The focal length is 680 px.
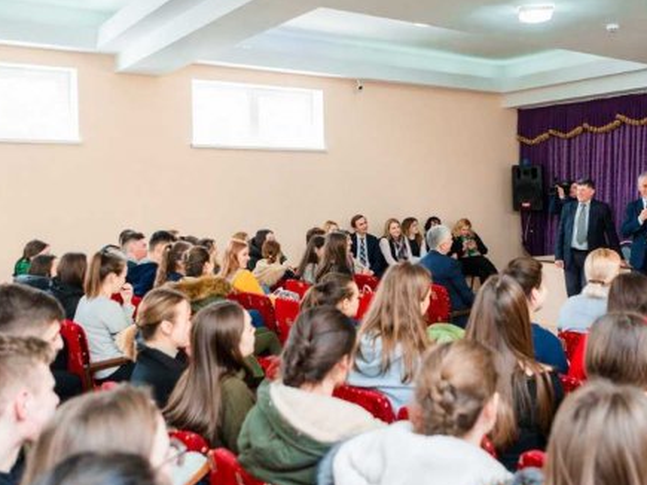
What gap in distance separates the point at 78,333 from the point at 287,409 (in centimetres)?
204

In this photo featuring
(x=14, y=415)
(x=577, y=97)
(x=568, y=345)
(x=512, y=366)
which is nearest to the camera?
(x=14, y=415)

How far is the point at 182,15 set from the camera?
5487mm

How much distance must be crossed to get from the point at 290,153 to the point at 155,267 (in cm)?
318

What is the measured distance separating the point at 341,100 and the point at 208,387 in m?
6.58

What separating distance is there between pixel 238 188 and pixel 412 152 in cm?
255

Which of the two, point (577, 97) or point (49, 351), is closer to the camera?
point (49, 351)

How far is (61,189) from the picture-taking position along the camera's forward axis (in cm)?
680

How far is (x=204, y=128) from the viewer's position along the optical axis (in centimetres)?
772

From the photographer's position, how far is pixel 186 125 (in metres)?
7.44

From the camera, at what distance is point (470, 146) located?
9551mm

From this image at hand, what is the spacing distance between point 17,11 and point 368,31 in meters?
3.42

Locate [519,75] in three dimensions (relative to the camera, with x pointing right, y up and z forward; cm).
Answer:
(267, 228, 906)

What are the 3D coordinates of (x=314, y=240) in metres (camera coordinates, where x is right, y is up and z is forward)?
(-0.07, 0.02, 5.53)

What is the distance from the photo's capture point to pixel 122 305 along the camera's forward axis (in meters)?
4.06

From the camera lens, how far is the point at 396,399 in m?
2.57

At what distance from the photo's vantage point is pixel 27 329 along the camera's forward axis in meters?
2.47

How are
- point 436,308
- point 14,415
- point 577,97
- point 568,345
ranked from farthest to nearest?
point 577,97 → point 436,308 → point 568,345 → point 14,415

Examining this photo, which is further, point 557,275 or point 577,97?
point 577,97

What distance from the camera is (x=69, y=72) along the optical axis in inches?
267

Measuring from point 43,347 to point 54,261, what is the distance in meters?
3.53

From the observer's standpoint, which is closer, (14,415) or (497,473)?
(497,473)

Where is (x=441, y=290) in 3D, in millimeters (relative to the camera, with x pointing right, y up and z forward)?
(793, -323, 4563)
